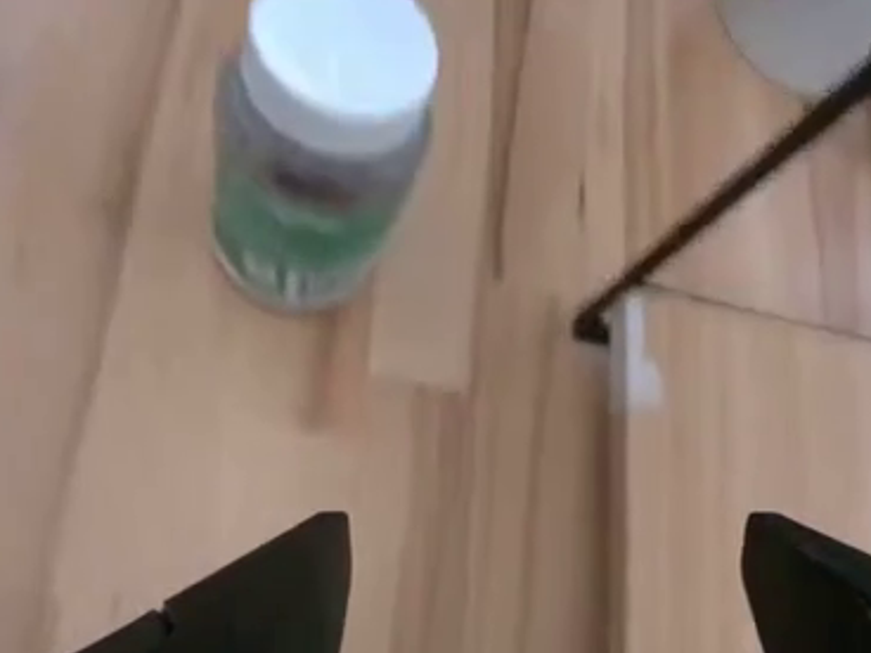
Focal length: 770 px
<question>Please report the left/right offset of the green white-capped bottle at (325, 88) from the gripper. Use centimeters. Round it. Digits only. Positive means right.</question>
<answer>-5</answer>
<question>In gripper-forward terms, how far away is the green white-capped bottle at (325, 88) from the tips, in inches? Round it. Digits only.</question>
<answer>4</answer>
